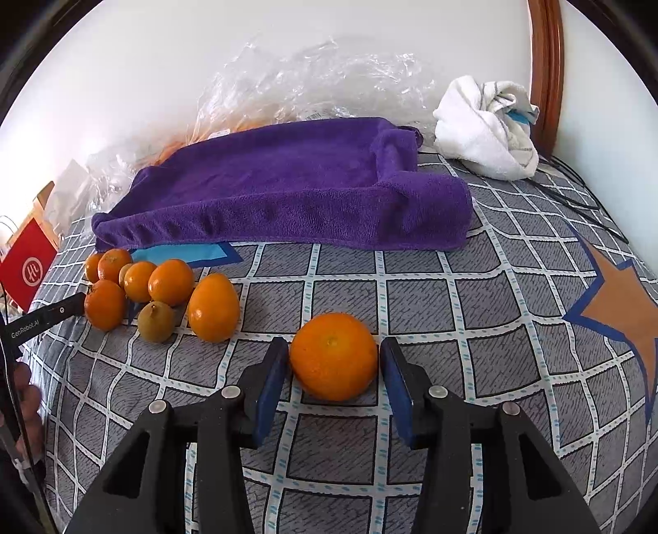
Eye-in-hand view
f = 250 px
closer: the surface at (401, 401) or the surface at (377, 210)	The surface at (401, 401)
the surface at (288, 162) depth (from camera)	27 centimetres
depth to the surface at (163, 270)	14 centimetres
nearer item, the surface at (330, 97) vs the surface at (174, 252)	The surface at (174, 252)
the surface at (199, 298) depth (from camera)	13 centimetres
